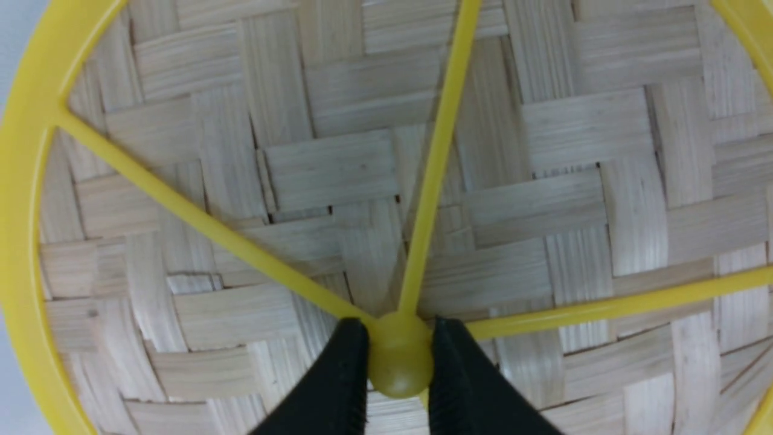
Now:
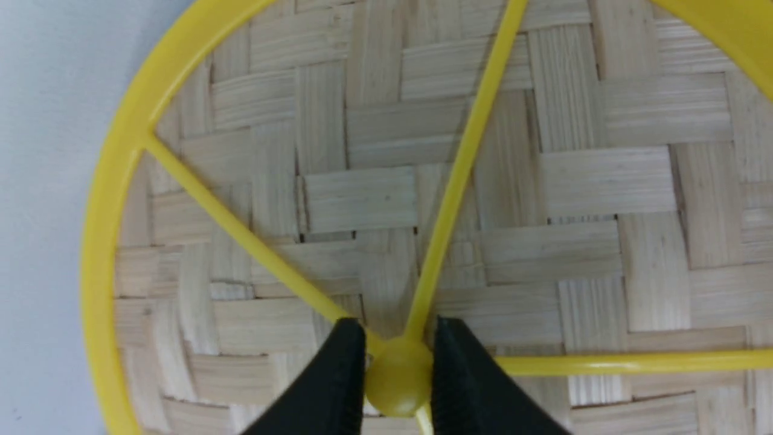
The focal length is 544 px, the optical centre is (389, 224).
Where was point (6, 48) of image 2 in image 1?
out of view
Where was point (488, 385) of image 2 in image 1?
on the gripper
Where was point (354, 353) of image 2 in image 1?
on the gripper
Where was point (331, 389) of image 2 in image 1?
on the gripper
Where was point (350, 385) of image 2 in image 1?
on the gripper
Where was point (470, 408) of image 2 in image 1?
on the gripper
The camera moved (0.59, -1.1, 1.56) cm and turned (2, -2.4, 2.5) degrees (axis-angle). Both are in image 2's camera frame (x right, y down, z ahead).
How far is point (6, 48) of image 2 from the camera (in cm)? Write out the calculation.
Same point in image 1: out of view, so can't triangulate
Depth by eye ~ 15.0 cm
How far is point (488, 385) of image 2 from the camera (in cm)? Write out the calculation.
Same point in image 1: it moves with the camera, so can't triangulate
Depth by eye ~ 8.7 cm
